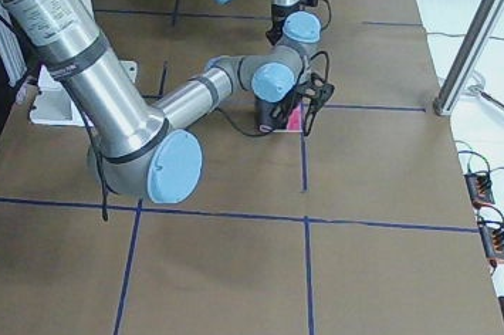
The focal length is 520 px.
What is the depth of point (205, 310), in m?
1.101
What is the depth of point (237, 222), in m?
1.229
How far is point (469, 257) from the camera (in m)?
1.173
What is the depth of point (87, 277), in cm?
114.7
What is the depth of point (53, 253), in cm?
118.3
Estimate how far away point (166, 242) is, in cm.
119.6
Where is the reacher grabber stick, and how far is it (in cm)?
(476, 83), 164.9 cm
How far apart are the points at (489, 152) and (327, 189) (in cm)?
56.1
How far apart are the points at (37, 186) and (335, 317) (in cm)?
77.3
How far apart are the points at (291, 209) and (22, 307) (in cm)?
64.8
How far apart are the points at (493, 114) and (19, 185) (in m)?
1.384
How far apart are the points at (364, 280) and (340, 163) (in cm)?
33.7
